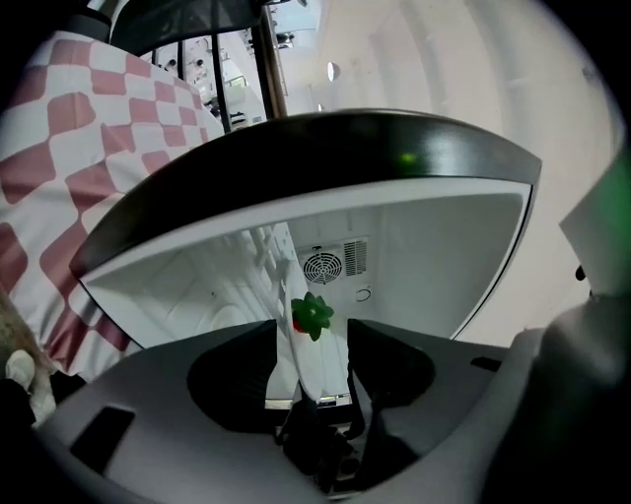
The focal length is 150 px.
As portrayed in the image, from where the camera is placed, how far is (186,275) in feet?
0.73

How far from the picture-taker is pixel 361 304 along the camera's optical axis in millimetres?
383

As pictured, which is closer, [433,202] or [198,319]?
[433,202]

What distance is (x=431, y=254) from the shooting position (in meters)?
0.15

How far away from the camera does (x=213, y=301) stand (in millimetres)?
276

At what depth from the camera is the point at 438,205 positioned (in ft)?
0.42

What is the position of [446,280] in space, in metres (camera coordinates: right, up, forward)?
(0.151, -0.034, 0.137)

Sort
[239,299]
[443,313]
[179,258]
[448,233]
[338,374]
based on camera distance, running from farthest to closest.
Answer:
[239,299] → [338,374] → [179,258] → [443,313] → [448,233]

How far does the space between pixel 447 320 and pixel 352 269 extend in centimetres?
20.2

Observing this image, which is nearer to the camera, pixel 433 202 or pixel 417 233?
pixel 433 202

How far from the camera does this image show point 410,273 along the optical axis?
0.21 meters

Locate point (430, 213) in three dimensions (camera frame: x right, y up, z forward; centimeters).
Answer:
(13.1, 4.3, 14.2)

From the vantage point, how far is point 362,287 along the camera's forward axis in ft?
1.16

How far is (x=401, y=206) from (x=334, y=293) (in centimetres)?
24.8

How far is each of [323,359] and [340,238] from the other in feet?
0.90

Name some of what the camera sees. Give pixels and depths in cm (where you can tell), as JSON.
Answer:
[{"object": "strawberry", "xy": [313, 316]}, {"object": "round fan vent", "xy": [322, 267], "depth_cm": 29.9}]

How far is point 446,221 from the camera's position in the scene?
4.82 inches

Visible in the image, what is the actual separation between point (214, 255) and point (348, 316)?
358 millimetres
